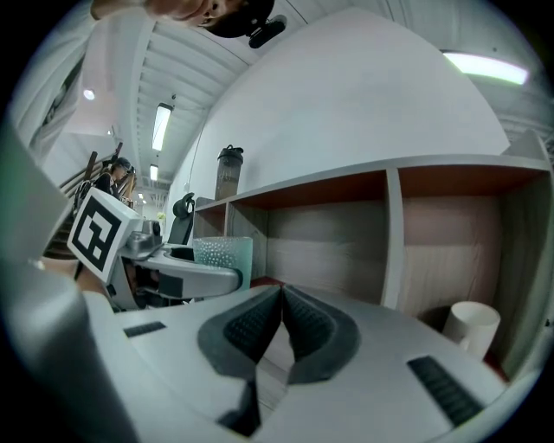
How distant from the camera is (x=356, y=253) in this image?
22.4cm

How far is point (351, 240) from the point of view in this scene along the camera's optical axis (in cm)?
23.4

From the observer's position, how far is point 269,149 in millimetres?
422

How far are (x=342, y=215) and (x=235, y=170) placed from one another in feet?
1.151

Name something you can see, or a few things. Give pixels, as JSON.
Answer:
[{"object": "white mug", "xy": [472, 329]}]

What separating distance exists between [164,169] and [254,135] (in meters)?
4.190

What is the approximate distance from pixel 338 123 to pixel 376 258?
320 millimetres

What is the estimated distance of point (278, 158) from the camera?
389 millimetres

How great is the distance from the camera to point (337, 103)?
0.269 metres

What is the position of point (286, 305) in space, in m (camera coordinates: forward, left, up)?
(0.094, -0.007, -0.068)

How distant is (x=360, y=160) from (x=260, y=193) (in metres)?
0.217

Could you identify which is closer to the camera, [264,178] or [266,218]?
[266,218]

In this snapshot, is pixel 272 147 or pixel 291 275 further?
pixel 272 147

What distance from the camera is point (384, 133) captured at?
0.197 metres

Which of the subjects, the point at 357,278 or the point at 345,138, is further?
the point at 345,138

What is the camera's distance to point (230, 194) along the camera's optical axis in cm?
40.4

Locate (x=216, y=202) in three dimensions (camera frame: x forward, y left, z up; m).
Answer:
(0.342, 0.171, 0.049)

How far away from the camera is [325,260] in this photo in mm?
262
